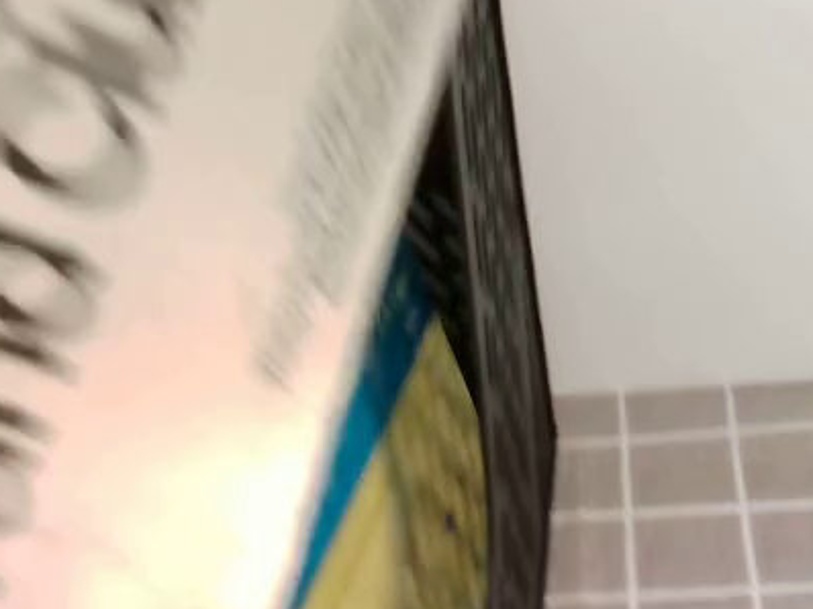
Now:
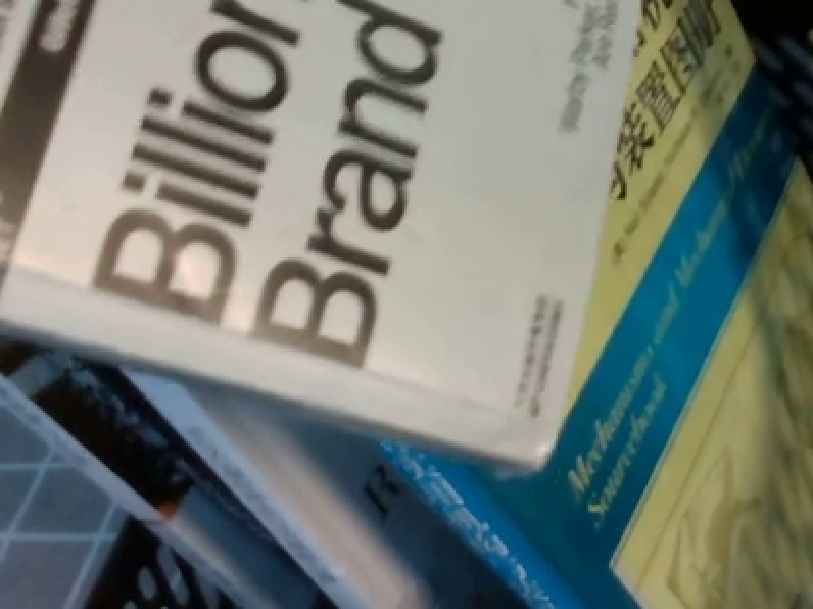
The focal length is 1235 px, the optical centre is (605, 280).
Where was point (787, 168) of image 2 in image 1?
[426, 324]
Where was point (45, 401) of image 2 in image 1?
out of view
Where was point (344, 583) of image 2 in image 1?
out of view
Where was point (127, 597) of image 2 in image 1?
out of view
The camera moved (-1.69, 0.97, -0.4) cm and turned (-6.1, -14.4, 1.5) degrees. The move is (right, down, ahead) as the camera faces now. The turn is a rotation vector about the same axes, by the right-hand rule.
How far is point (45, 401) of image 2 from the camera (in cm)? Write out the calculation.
Same point in image 1: out of view, so can't triangulate
Depth by eye ≈ 36.7 cm
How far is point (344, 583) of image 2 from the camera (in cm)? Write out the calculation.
Same point in image 1: out of view, so can't triangulate
Depth by eye ≈ 36.5 cm
